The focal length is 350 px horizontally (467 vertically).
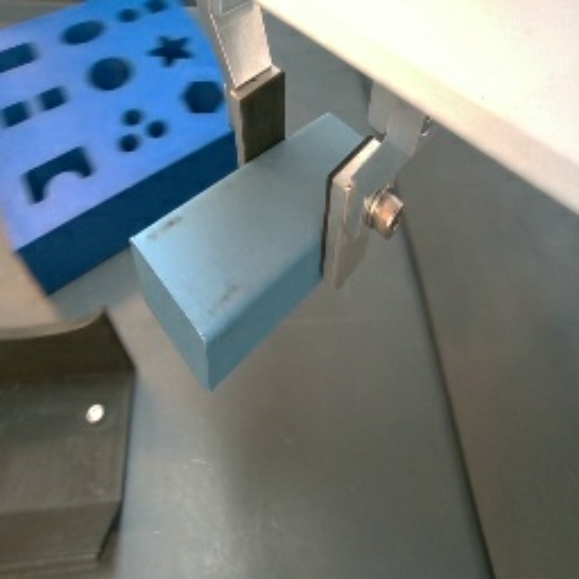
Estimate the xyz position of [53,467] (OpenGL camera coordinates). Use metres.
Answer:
(-0.159, -0.092, -0.242)

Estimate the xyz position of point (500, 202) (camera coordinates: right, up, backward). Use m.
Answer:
(0.180, 0.054, -0.289)

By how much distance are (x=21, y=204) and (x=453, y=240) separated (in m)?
0.362

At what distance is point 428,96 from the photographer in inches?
2.70

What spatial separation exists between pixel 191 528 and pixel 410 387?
187mm

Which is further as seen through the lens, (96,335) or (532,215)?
(532,215)

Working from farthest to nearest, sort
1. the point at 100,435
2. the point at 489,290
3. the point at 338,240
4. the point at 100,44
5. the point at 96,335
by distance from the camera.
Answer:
the point at 100,44 > the point at 489,290 > the point at 100,435 > the point at 96,335 > the point at 338,240

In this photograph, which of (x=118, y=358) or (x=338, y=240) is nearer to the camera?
(x=338, y=240)

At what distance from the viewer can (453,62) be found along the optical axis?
0.212 feet

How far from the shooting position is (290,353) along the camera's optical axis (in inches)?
11.68

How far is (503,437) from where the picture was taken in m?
0.248

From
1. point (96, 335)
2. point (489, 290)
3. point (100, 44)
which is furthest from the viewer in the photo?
point (100, 44)

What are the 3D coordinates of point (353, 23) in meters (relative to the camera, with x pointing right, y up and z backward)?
(0.015, 0.042, -0.074)

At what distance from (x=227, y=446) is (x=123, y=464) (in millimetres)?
73

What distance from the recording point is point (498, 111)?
0.062 meters

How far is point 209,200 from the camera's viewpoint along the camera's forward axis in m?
0.123

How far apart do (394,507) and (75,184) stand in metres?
0.314

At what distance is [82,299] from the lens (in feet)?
0.997

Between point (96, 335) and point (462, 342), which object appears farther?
point (462, 342)

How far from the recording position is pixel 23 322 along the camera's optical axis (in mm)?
292

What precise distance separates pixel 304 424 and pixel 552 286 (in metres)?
0.194

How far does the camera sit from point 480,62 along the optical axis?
6.3 cm

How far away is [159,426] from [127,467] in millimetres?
29
